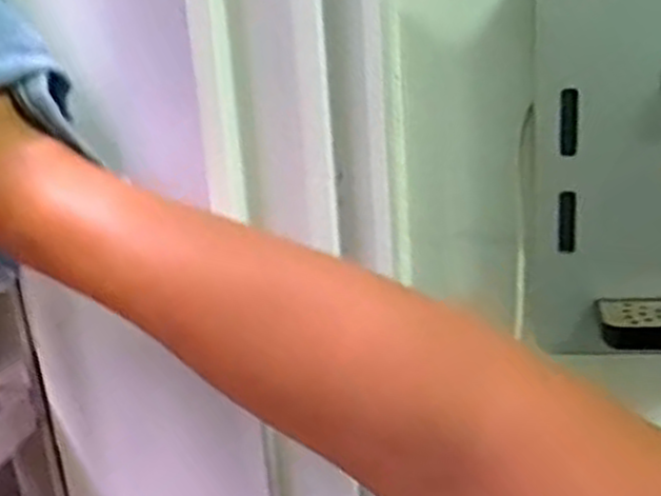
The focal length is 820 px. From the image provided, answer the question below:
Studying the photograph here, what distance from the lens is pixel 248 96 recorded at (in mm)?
365

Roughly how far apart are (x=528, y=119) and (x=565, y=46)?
0.083 meters

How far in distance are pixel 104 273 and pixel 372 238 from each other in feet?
0.379

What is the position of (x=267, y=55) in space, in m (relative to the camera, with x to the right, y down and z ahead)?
(-0.027, -0.081, 0.351)

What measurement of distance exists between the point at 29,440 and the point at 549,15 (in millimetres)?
635

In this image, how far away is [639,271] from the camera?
92.2cm

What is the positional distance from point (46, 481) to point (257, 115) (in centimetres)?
25.5

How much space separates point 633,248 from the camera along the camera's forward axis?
0.917m

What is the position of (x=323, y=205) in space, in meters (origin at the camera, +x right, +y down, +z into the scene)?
(-0.003, -0.018, 0.360)

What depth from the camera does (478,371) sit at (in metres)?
0.268

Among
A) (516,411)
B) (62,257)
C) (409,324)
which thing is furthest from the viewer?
(62,257)

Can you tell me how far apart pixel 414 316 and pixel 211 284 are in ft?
0.256

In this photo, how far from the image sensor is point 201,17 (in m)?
0.344

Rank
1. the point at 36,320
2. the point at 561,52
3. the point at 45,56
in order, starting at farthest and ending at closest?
the point at 561,52 → the point at 36,320 → the point at 45,56

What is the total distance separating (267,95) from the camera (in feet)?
1.175

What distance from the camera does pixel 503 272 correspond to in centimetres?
91.4

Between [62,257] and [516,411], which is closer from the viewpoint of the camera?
[516,411]

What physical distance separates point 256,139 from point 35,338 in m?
0.178

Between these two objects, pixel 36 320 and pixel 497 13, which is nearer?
pixel 36 320

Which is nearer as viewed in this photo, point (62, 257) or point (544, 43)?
point (62, 257)

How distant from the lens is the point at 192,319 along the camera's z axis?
309 mm

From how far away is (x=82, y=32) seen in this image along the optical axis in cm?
39.1

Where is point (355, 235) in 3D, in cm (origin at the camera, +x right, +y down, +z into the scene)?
(1.1, -0.5, 37.1)
